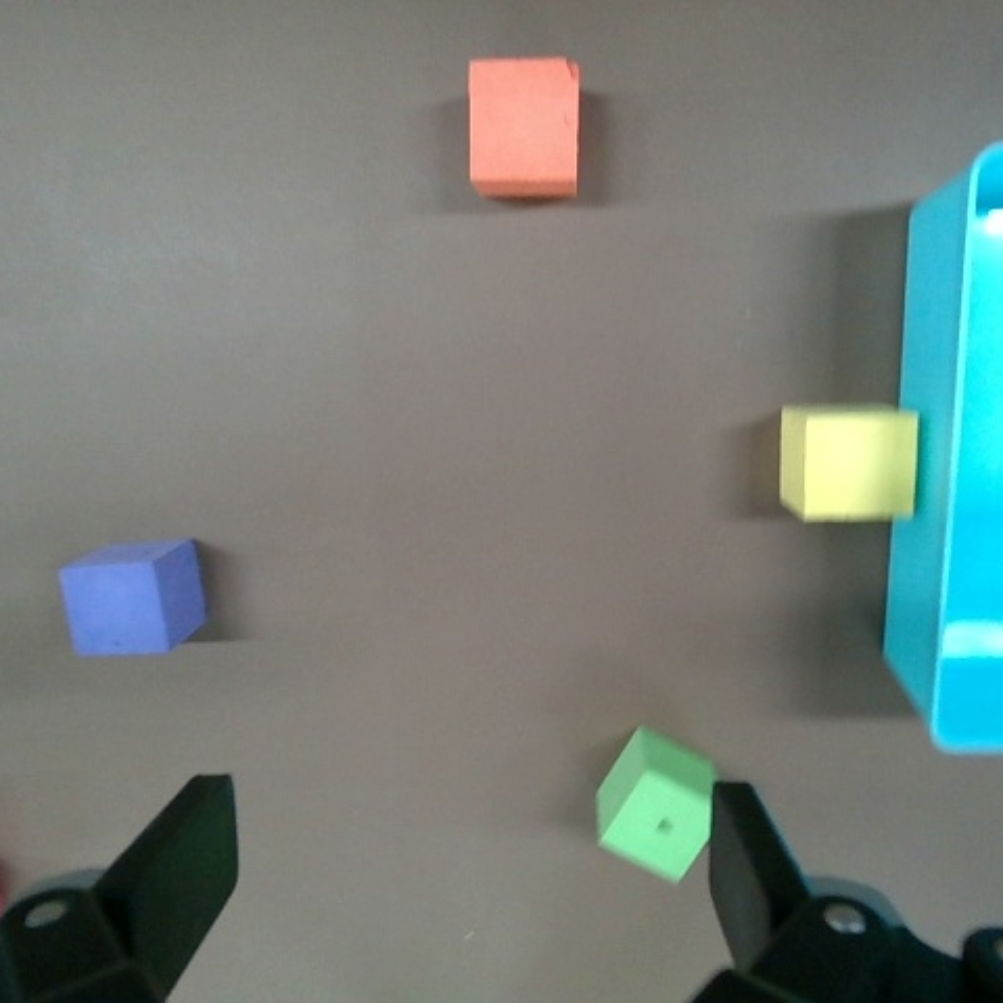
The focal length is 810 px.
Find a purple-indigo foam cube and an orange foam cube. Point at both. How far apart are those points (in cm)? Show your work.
Purple-indigo foam cube: at (132, 594), depth ≈ 50.0 cm
Orange foam cube: at (521, 99), depth ≈ 43.2 cm
Difference in the image plane ≈ 36.6 cm
Depth difference = 50.0 - 43.2 = 6.8 cm
Total distance = √(difference in the image plane² + depth difference²) = √(36.6² + 6.8²) = 37.2 cm
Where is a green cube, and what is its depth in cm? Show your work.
Location: (657, 792)
Opposite edges: (630, 861), (686, 749)
Size in pixels = √((686 - 630)² + (861 - 749)²) = 125 px
Actual size ≈ 8.3 cm
Depth = focal length × actual size / size in pixels = 810 × 8.3 / 125 = 53.8 cm
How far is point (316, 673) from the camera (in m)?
0.57
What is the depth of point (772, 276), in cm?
50.1
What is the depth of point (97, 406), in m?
0.54
